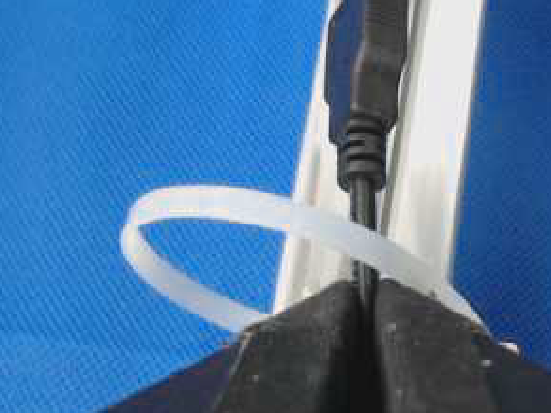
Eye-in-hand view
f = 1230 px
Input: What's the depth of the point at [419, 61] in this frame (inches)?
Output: 9.2 in
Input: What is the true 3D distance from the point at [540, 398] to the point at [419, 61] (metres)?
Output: 0.142 m
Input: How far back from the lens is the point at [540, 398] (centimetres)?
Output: 9.7 cm
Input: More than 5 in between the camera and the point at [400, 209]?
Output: Yes
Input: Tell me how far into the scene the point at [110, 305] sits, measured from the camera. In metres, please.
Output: 0.242 m
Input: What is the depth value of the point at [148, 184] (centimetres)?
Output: 25.4 cm
